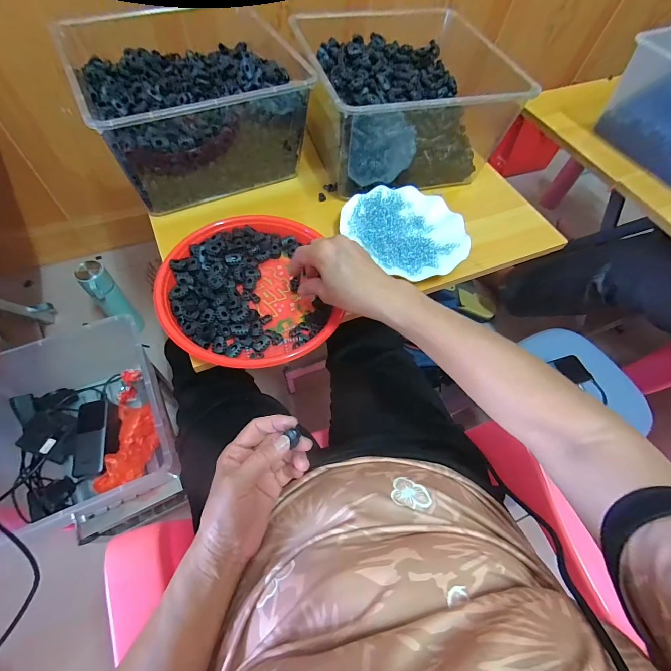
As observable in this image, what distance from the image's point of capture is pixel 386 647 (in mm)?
196

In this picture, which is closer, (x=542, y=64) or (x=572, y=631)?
(x=572, y=631)

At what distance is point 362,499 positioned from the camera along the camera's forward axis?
0.305 meters

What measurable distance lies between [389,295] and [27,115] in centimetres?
99.8

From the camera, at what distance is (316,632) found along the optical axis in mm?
223

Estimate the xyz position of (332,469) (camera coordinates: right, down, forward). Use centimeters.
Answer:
(-0.5, 14.4, 35.0)

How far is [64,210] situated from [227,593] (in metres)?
1.140

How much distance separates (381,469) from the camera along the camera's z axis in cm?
34.0

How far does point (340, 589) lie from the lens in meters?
0.234

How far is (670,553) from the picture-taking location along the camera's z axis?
197 millimetres

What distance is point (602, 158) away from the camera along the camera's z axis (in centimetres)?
72.0

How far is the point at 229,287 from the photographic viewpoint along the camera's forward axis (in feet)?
1.453

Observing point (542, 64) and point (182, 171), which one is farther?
point (542, 64)

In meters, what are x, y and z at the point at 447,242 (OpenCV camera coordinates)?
(0.164, -0.136, 0.524)

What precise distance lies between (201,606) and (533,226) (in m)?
0.676

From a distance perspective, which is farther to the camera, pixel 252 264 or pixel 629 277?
pixel 629 277

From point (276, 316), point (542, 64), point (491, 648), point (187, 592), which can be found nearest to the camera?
point (491, 648)

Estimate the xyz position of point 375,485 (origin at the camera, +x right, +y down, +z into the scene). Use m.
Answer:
(0.037, 0.146, 0.320)

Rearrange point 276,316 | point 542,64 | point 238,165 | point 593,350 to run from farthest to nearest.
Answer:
1. point 542,64
2. point 593,350
3. point 238,165
4. point 276,316

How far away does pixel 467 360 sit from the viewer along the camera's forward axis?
0.315 meters

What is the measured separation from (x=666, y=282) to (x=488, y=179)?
0.417 meters

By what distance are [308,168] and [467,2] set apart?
79.3 centimetres

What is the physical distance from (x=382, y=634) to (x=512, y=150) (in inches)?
67.57
